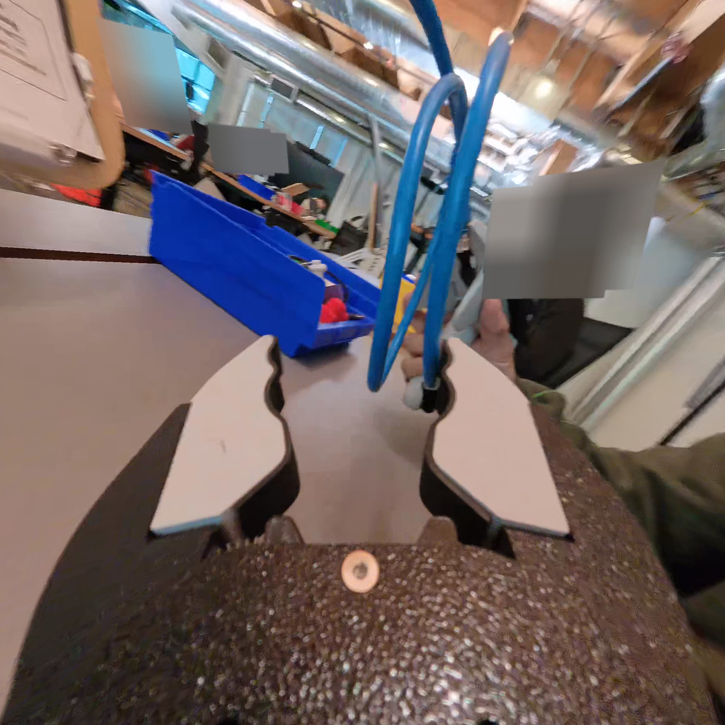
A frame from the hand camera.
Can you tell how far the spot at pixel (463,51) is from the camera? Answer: 111.5 inches
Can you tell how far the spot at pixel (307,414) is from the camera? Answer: 11.1 inches
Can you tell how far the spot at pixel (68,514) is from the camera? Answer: 5.1 inches
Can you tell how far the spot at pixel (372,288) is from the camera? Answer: 20.0 inches
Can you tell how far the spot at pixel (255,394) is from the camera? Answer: 3.6 inches
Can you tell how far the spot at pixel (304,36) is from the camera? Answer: 190.1 inches
